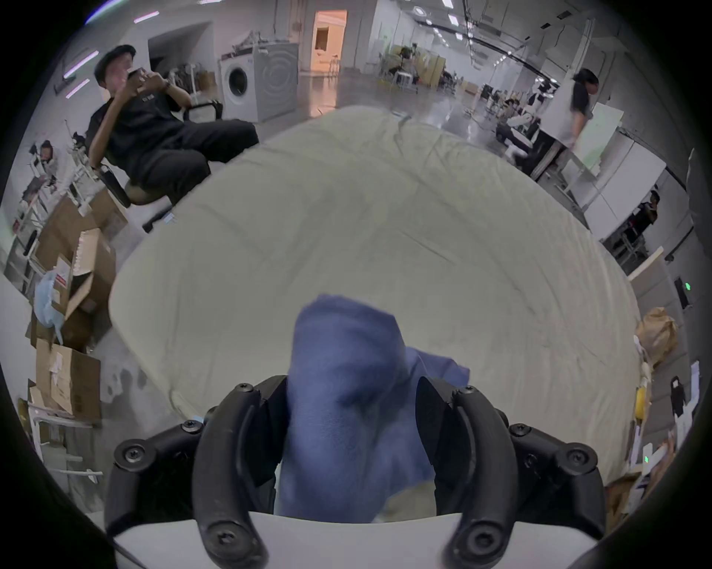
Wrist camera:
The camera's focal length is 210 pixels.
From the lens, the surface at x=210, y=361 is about 9 inches away.
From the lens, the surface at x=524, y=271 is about 15 inches away.
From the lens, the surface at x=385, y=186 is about 17 inches away.
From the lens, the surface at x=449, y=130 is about 91 inches away.
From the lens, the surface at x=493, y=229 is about 16 inches away.
